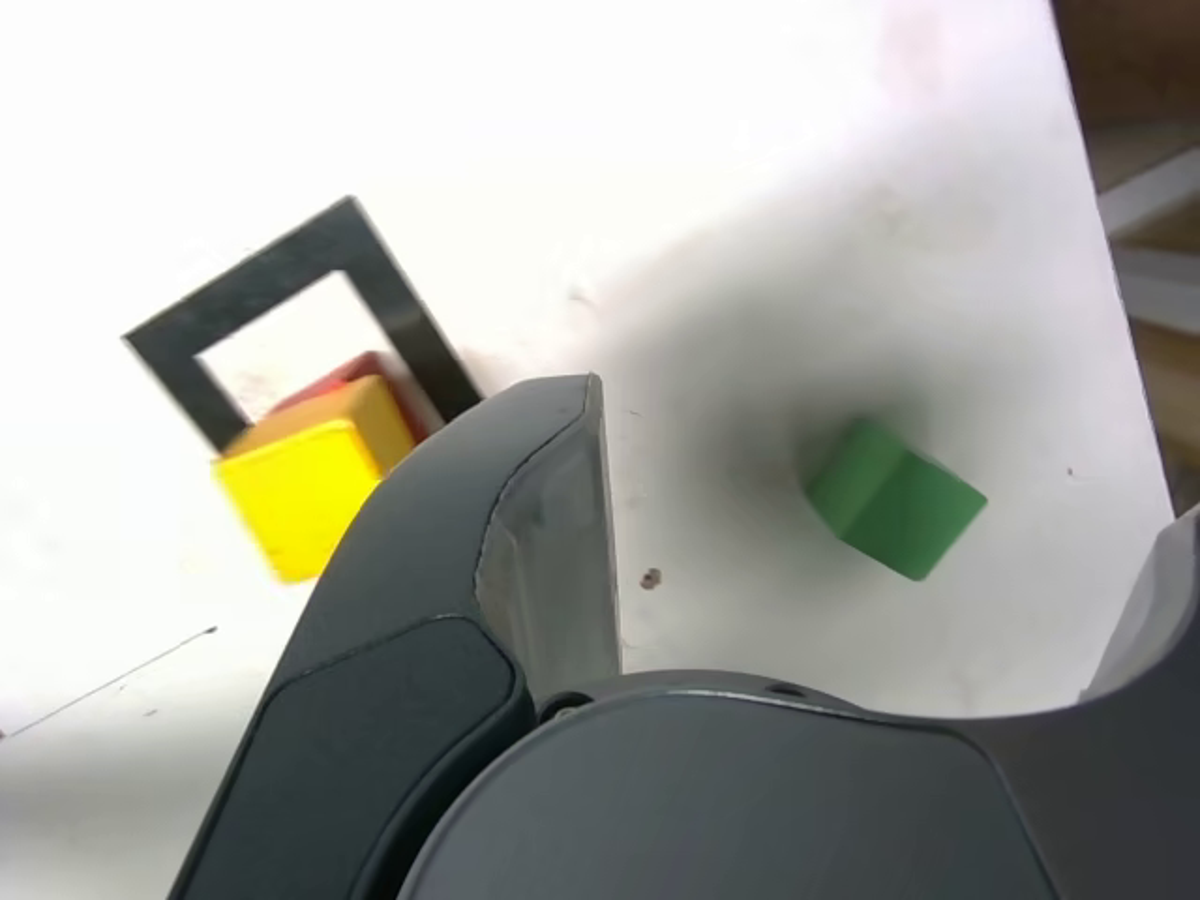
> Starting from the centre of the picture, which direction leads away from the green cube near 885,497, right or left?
left
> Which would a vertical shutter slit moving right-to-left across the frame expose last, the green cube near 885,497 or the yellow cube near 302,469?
the yellow cube
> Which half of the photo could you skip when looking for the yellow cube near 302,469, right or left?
right
